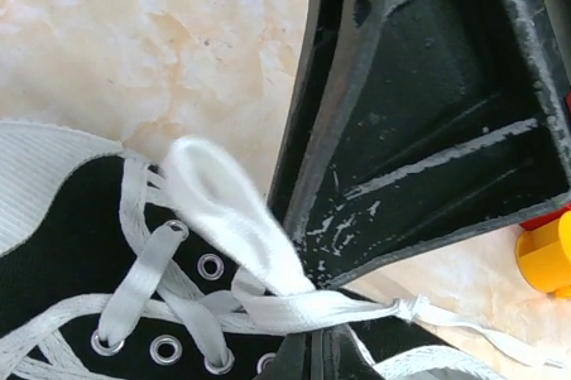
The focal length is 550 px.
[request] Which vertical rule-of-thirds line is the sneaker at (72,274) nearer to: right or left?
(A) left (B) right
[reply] A
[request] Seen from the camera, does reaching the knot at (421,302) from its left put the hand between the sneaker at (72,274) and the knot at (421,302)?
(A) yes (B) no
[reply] A
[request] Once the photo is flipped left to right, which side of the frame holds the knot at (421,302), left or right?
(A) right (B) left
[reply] B
